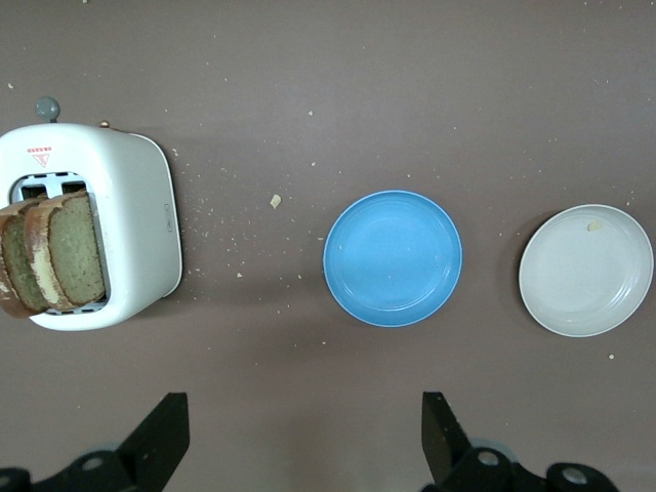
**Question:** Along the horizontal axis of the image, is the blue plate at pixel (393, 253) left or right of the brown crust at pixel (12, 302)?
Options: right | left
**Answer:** right

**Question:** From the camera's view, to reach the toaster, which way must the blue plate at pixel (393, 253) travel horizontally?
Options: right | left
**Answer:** left

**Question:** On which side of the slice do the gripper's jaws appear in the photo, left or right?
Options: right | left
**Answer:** right

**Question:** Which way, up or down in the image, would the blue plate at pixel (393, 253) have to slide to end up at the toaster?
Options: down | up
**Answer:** up

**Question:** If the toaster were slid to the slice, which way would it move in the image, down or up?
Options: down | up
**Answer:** down

